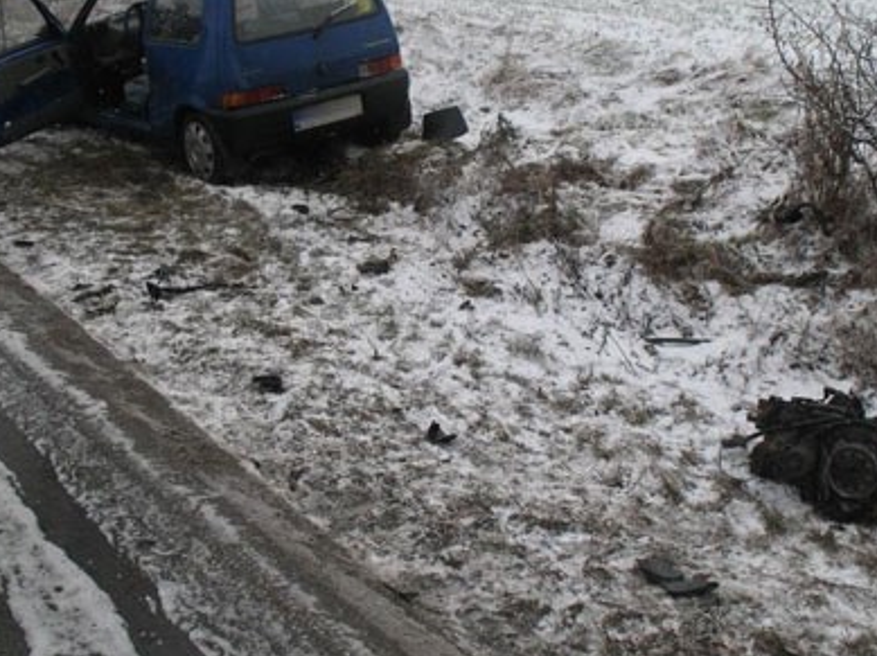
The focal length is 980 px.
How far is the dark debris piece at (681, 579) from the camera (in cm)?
345.1
